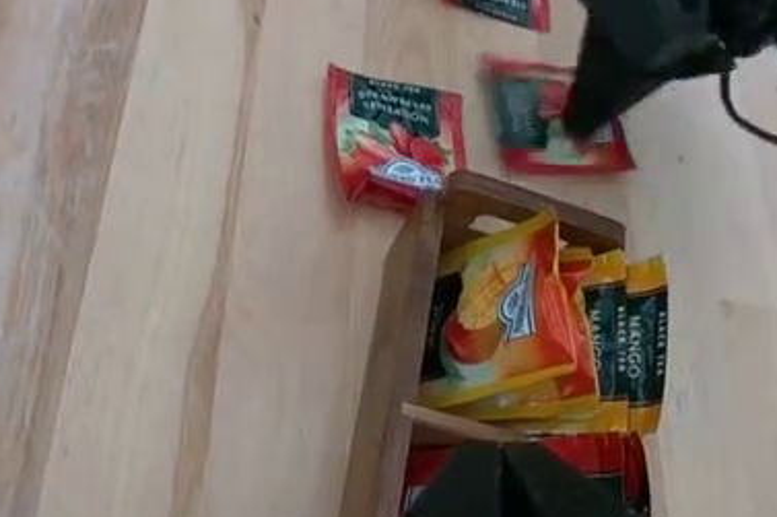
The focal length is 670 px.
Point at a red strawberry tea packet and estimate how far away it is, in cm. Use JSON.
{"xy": [394, 120], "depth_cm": 29.6}
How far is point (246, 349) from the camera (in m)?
0.242
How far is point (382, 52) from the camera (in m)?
0.312
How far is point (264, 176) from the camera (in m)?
0.269
